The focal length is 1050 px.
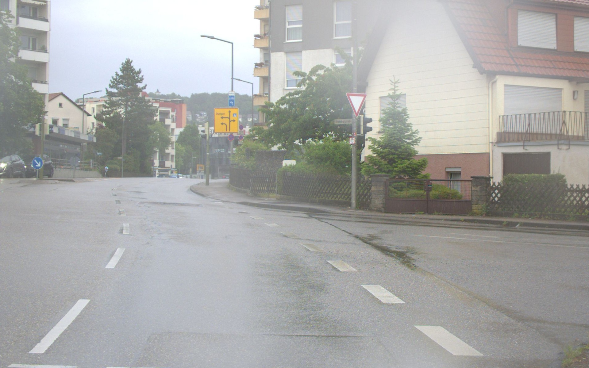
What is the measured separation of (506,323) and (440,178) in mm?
22187

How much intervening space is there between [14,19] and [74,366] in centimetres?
7039

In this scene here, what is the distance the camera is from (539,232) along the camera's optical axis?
2338 cm

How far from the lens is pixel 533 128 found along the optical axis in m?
33.3

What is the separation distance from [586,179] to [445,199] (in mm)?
4211

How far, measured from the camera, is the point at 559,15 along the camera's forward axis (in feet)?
114

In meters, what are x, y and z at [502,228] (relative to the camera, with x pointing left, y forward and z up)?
(-4.90, 24.49, -1.13)

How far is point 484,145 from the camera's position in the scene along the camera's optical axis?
110 ft

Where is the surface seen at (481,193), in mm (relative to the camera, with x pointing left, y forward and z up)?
(-6042, 33637, -402)

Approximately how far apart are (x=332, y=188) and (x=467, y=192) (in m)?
4.36

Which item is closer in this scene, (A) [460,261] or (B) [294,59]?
(A) [460,261]

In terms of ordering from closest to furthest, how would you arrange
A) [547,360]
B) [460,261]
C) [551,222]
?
[547,360], [460,261], [551,222]

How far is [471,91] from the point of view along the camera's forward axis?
34.1 metres

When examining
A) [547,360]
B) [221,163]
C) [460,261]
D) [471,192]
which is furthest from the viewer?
[221,163]

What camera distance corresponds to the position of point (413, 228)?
24.0 meters

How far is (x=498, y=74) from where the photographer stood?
3302 cm

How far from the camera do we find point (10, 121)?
243ft

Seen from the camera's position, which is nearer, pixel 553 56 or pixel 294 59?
pixel 553 56

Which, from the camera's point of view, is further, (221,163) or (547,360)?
(221,163)

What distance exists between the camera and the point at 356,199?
32.9 metres

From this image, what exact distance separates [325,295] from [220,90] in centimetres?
5125

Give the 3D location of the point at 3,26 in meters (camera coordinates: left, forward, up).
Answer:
(19.87, 72.23, 10.49)

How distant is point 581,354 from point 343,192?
2543cm
